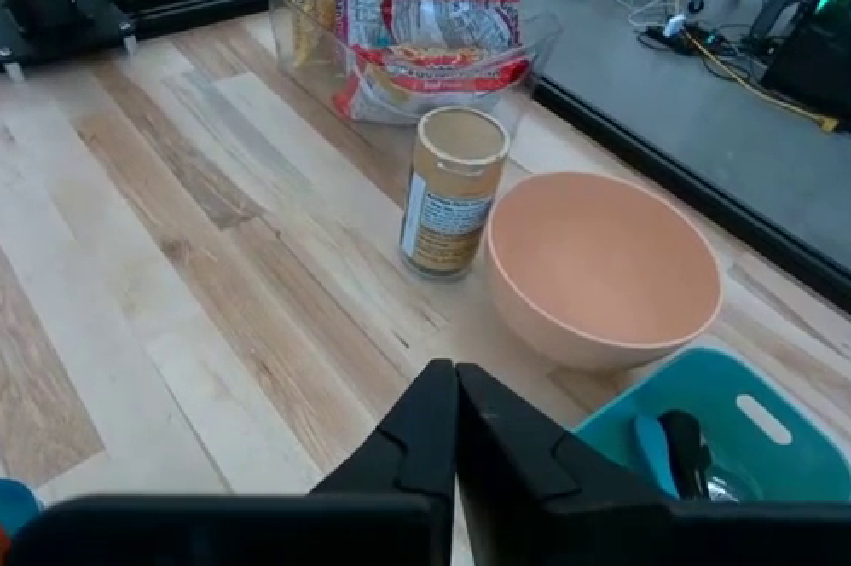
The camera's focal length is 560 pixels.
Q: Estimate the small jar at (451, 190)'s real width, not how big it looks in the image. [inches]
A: 2.1 in
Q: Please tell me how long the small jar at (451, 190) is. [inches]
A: 4.6 in
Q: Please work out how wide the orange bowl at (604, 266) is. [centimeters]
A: 14.9 cm
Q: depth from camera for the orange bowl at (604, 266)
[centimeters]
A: 40.9 cm
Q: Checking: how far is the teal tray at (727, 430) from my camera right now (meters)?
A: 0.335 m
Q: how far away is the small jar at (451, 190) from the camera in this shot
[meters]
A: 0.340 m
